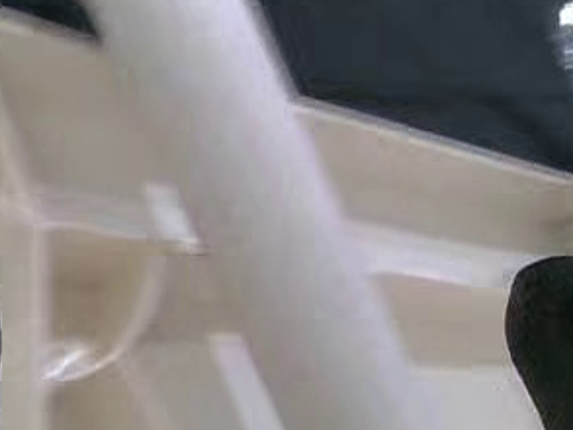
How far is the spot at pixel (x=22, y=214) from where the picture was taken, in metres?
0.155 m or so.
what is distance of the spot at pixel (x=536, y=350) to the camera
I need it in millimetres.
The spot at pixel (x=536, y=350) sits about 97 mm away.
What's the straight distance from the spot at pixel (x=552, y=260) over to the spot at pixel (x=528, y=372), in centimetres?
1.4 cm
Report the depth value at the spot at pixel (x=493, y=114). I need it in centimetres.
Around 35.8 cm.
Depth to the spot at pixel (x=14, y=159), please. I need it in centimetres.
16.0 cm from the camera.
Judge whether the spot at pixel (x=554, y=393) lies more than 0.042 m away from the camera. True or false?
True
